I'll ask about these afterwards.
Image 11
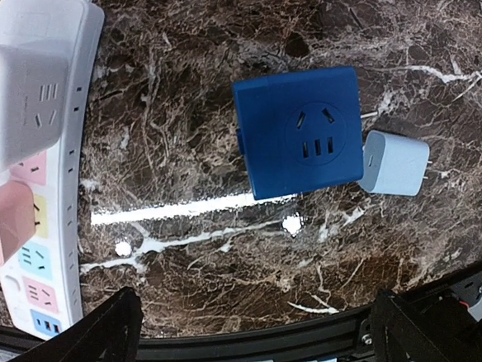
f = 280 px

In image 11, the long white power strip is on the left.
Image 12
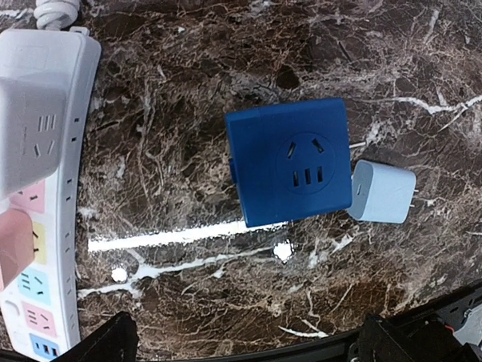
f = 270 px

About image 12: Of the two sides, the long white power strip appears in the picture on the left.
